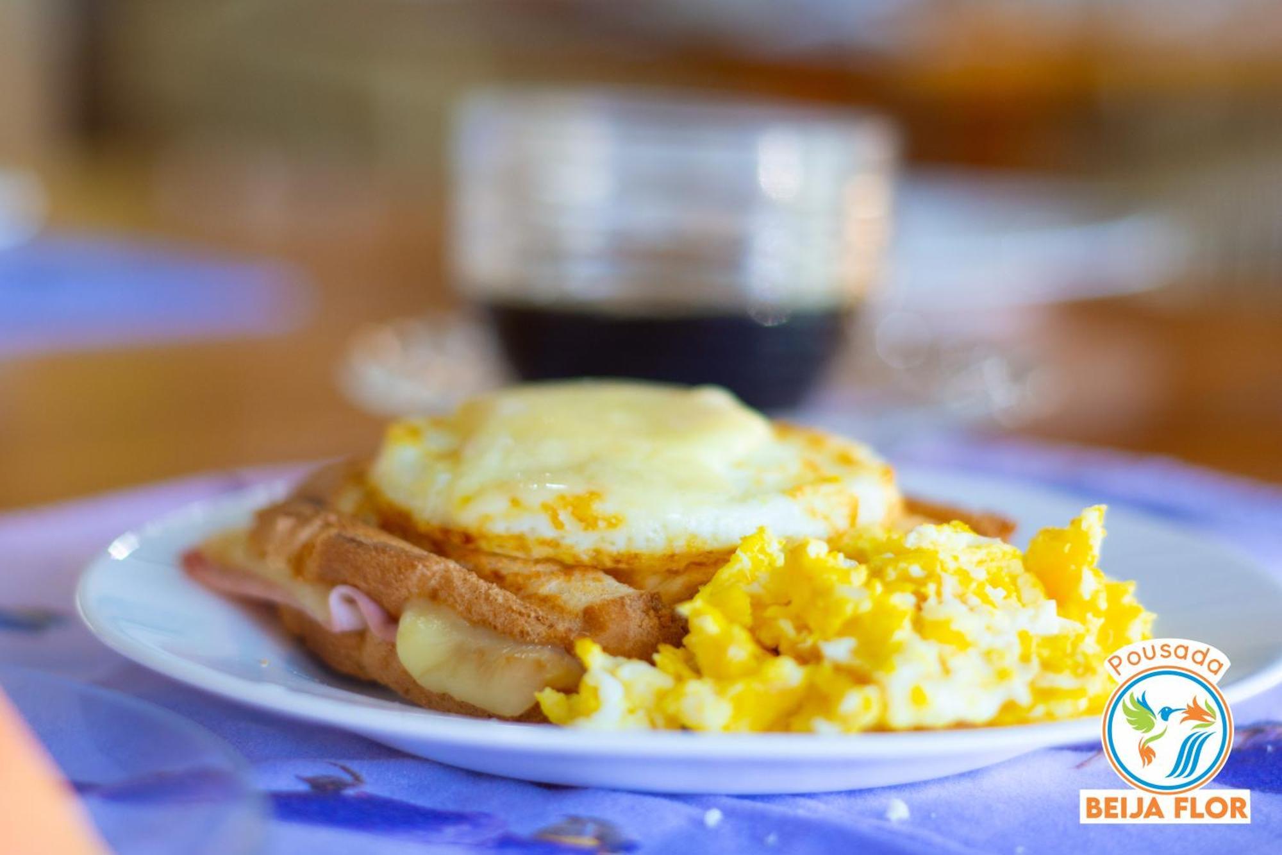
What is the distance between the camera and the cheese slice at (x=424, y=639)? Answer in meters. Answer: 0.320 meters
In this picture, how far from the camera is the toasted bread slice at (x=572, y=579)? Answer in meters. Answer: 0.322 meters
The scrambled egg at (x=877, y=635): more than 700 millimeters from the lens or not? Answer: No
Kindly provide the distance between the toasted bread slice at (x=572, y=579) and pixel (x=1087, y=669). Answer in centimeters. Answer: 7.7 centimeters
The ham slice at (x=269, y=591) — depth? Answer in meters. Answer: 0.346 meters
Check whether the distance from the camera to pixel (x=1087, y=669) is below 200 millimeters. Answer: No
